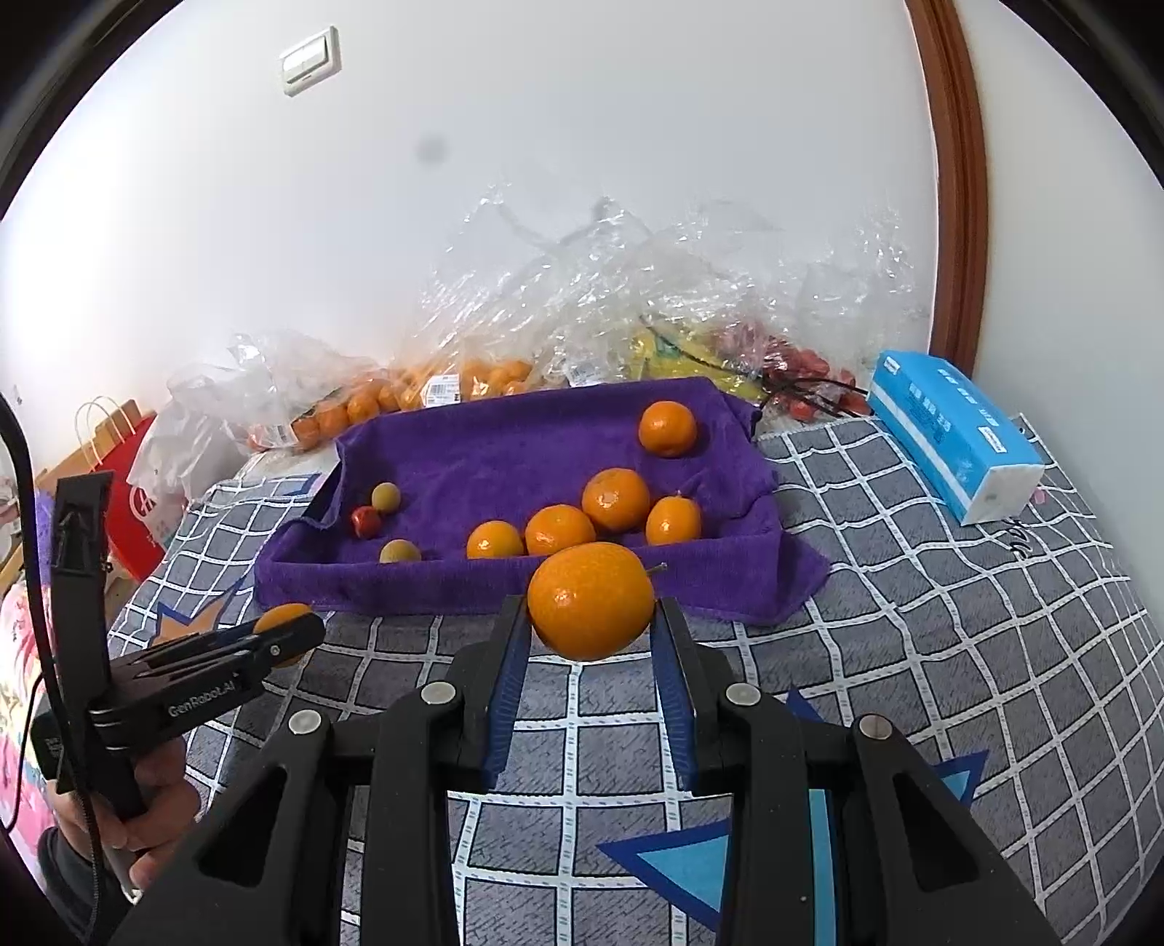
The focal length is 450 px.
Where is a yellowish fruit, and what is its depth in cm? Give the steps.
Pixel: (591, 596)
Edge pixels: (534, 628), (646, 573)
Size in the image = √((646 − 534)² + (628 − 573)²) = 125 px
Actual size ≈ 3.2 cm
Distance = focal length × actual size ÷ size in the image = 450 × 3.2 ÷ 125 = 11.5 cm
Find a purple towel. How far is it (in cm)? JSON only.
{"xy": [503, 458], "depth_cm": 37.3}
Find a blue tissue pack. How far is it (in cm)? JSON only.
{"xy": [967, 448], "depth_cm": 21.8}
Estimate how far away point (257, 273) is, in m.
0.45
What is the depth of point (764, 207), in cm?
40.5
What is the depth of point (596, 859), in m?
0.13
